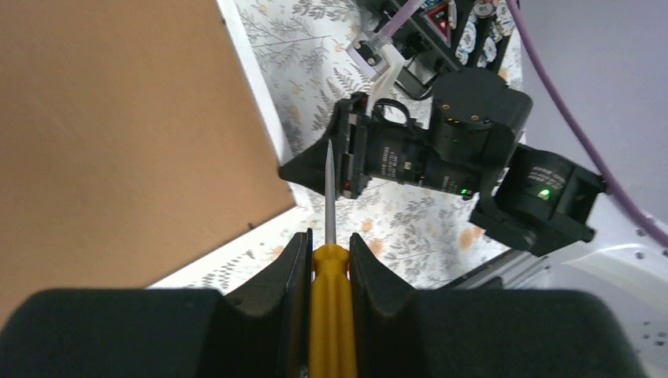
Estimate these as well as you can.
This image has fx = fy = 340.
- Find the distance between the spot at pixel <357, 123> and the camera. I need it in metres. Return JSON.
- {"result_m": 0.302}
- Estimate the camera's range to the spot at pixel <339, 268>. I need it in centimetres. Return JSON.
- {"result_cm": 11.6}
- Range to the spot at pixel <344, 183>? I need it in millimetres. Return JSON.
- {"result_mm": 347}
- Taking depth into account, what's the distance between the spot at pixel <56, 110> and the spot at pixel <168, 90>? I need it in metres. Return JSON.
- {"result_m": 0.089}
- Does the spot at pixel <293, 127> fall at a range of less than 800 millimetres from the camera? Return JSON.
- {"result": true}
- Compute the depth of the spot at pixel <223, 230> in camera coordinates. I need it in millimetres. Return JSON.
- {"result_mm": 355}
